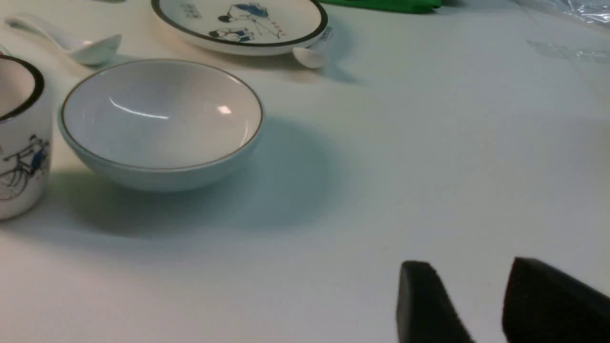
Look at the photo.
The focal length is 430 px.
How much is the width of the bowl? Answer: About 12.3 centimeters.
What's the range from the camera to the bowl? Answer: Around 34.6 centimeters.
